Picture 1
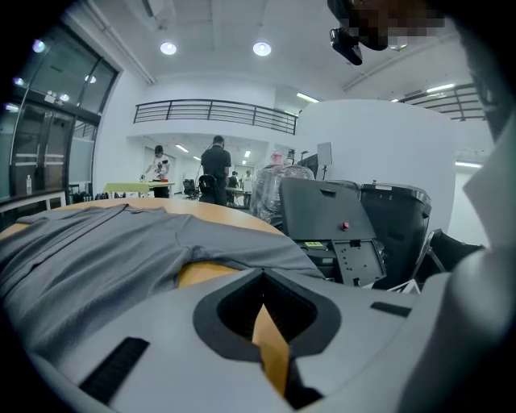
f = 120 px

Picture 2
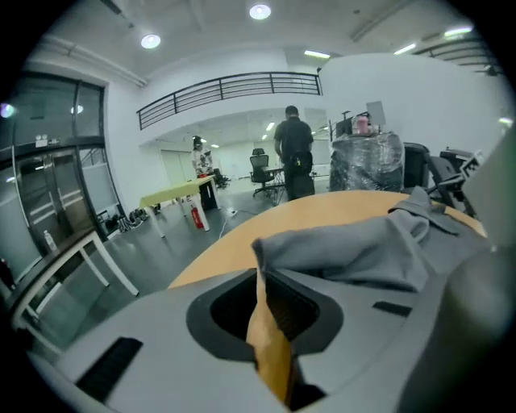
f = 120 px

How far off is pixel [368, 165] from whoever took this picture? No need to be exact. 75 cm
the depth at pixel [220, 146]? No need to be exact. 640 cm
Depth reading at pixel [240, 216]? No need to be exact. 212 cm
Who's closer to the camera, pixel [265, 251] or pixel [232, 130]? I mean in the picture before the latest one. Pixel [265, 251]
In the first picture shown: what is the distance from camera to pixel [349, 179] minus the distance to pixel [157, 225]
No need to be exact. 155 cm
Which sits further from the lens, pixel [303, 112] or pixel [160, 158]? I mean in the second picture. Pixel [160, 158]
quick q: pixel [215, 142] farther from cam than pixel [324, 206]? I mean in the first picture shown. Yes
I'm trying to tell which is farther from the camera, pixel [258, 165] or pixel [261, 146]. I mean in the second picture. Pixel [261, 146]
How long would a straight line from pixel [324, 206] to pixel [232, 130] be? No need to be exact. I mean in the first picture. 401 cm
